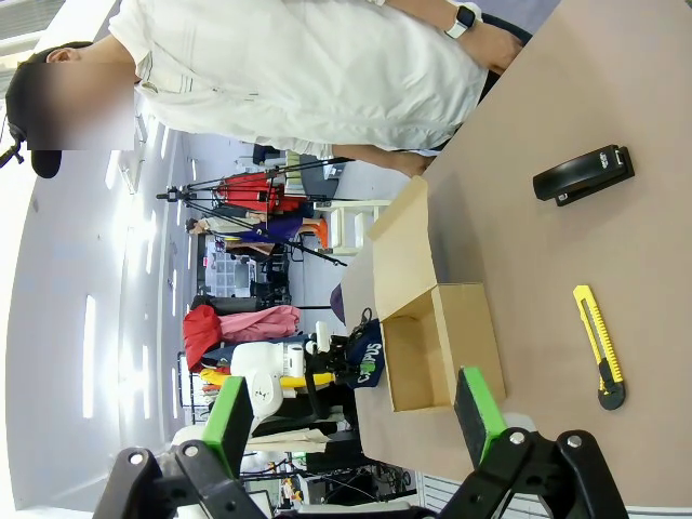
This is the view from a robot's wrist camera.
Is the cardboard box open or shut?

The cardboard box is open.

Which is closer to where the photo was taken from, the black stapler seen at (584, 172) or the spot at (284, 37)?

The black stapler seen at (584, 172).

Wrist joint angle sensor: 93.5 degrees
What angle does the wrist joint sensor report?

The wrist joint sensor reports 93.5 degrees.

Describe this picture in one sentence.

A sideways view shows a robot gripper near a table with a stapler, a utility knife and a cardboard box, while a person in a white shirt stands beside it in a busy room.

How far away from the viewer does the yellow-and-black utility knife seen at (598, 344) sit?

36.5 cm.

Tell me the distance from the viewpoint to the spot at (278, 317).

233.4 cm.

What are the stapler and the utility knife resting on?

A plain beige tabletop

